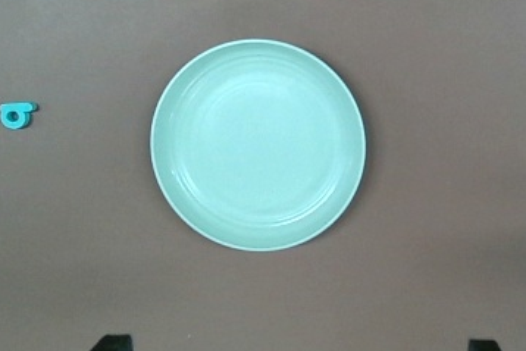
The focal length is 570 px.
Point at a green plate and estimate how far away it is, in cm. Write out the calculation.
Pixel: (259, 131)
Edges: (152, 145), (365, 145)
Size in the image = 365 - 152 = 213 px
True size ≈ 19.8 cm
Distance = focal length × true size / size in the image = 570 × 19.8 / 213 = 53.0 cm
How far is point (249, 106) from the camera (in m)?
0.538
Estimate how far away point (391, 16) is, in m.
0.529
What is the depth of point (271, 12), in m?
0.531
